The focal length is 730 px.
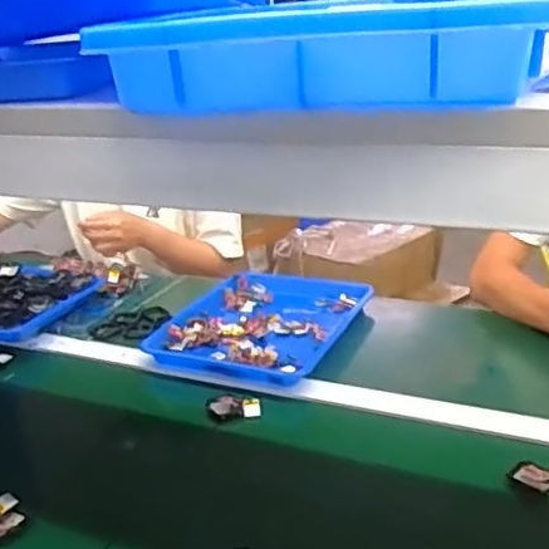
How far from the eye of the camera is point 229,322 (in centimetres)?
107.1

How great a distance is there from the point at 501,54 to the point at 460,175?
0.053 m

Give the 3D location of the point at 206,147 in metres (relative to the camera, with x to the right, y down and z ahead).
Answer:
(-0.036, -0.066, 0.380)

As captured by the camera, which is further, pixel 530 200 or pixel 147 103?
pixel 147 103

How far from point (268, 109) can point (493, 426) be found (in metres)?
0.588

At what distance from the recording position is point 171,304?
47.11 inches

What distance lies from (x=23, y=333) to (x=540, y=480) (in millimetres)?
702

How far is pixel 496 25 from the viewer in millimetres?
304

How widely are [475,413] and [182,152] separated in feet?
1.923

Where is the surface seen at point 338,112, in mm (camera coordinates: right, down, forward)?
(29, -76, 346)

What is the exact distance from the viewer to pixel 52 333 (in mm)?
1054

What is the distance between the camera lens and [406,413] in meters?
0.865

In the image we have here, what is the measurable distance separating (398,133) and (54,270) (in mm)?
1016

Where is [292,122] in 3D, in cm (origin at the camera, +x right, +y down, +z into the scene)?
(0.8, -7.3, 35.4)

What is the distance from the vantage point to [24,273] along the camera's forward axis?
3.917 ft

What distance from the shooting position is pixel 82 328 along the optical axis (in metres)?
1.085

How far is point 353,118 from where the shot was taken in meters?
0.345

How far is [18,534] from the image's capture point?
0.682 metres

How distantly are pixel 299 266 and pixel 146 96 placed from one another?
2.297 m
